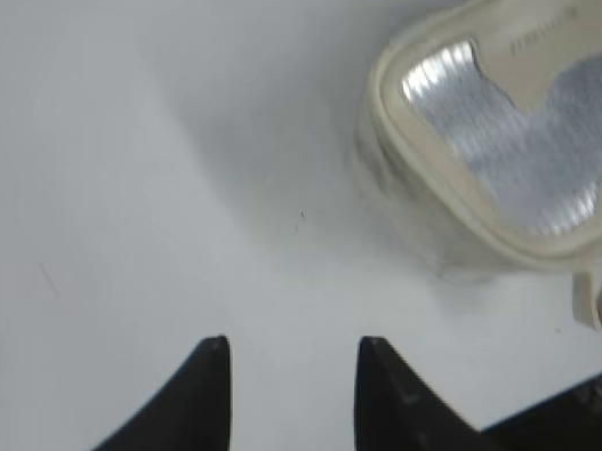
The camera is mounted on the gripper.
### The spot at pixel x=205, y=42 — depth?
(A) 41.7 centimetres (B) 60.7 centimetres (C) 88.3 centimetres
A

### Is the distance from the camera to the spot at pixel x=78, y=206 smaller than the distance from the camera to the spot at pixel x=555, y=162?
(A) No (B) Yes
A

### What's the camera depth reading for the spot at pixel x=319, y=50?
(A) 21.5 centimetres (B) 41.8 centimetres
B

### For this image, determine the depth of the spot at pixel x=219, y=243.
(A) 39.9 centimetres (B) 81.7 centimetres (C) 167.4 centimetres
A

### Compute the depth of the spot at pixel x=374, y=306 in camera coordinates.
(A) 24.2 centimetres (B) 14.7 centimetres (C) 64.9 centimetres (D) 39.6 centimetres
D

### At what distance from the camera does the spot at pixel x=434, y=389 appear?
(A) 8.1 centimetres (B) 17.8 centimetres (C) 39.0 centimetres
C

